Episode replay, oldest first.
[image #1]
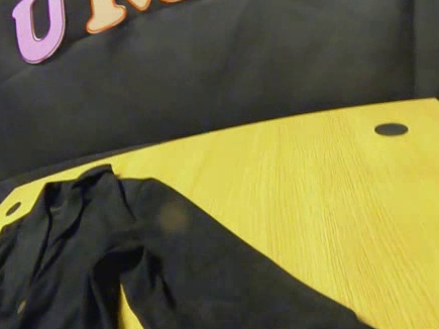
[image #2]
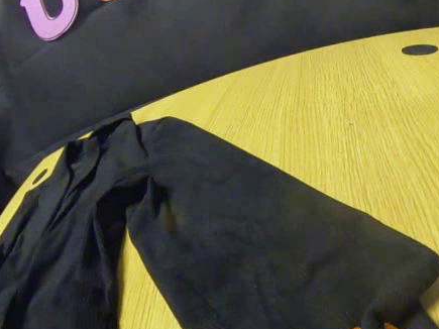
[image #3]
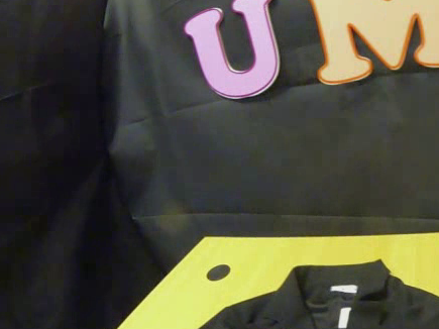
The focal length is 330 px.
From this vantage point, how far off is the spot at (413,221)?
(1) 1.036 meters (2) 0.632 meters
(2) 0.632 meters
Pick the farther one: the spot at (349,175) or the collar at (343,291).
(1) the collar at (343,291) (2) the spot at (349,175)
(2) the spot at (349,175)
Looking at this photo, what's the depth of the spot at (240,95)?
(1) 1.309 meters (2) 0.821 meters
(2) 0.821 meters
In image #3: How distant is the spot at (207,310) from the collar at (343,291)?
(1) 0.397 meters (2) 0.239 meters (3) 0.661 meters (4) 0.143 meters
(2) 0.239 meters
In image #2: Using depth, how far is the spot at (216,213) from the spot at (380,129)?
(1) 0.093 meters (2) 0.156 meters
(2) 0.156 meters
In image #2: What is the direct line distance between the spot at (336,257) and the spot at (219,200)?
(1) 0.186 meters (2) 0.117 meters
(2) 0.117 meters
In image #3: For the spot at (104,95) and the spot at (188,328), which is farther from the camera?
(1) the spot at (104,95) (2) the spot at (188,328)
(1) the spot at (104,95)
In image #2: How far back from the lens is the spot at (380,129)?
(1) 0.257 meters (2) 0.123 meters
(1) 0.257 meters
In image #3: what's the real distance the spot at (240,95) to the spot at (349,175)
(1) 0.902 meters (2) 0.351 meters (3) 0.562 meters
(2) 0.351 meters
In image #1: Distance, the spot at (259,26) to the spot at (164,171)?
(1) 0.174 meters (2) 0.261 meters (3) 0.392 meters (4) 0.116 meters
(3) 0.392 meters
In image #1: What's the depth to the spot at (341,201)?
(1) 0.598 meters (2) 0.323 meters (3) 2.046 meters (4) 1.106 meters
(2) 0.323 meters
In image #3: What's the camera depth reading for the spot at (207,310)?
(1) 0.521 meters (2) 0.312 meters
(1) 0.521 meters
